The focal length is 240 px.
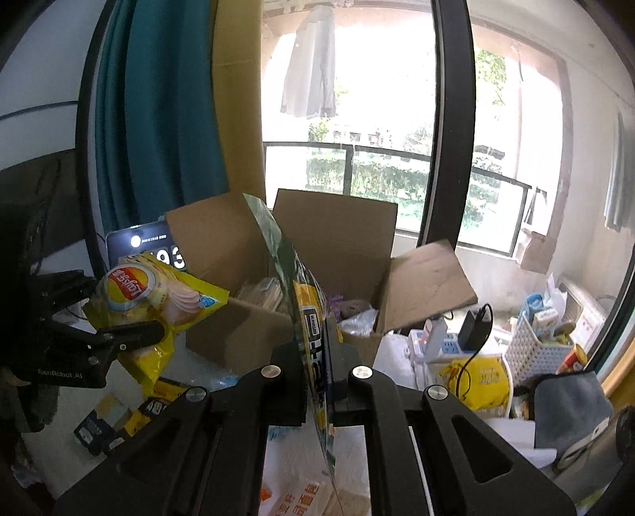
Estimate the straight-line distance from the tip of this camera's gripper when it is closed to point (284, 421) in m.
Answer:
0.06

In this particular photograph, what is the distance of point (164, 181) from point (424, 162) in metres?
1.74

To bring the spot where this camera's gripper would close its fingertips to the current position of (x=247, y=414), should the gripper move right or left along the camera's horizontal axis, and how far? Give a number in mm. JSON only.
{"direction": "left", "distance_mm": 20}

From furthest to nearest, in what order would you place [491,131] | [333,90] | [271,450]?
[491,131], [333,90], [271,450]

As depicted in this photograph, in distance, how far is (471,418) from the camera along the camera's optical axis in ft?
0.17

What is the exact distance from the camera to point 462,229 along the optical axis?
5.686 feet

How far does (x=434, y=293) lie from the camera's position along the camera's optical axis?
0.28 meters

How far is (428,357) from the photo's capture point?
35.0 centimetres

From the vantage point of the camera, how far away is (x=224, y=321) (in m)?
0.30

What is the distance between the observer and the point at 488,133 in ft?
4.58

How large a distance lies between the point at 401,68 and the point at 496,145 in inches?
38.12

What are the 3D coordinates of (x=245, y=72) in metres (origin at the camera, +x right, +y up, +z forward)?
(-0.122, 0.331, 0.329)

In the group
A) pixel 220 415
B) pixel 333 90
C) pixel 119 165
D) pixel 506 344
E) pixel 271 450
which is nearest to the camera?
pixel 220 415

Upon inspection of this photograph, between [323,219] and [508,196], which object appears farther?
[508,196]

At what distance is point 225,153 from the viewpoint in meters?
0.42

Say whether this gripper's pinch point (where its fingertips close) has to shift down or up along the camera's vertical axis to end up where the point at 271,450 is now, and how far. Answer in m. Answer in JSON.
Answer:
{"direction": "down", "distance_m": 0.196}

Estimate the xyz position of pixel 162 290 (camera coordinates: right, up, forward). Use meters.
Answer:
(-0.117, -0.024, 0.163)

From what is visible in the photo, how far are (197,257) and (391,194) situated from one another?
1.72m

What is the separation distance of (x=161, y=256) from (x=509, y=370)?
706 mm

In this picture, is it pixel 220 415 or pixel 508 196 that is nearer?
pixel 220 415

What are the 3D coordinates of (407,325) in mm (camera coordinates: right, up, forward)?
(104, -72, 250)

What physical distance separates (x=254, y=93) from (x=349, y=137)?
5.095 ft

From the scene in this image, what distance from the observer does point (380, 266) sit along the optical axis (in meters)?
0.47

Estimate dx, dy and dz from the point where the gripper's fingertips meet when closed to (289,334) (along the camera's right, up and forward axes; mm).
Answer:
(-29, -50, 146)

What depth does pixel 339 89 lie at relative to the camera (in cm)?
156.3

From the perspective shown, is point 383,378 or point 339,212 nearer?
point 383,378

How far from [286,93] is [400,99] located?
2.956ft
